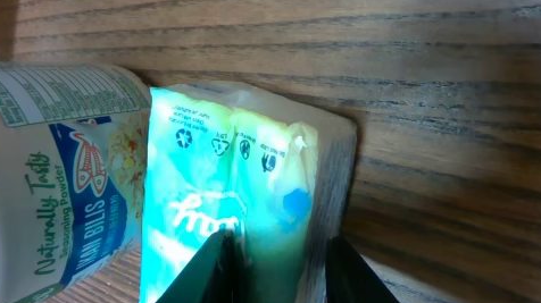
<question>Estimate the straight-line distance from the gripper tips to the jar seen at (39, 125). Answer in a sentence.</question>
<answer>The straight-line distance between the gripper tips and the jar seen at (39, 125) is 7 cm.</answer>
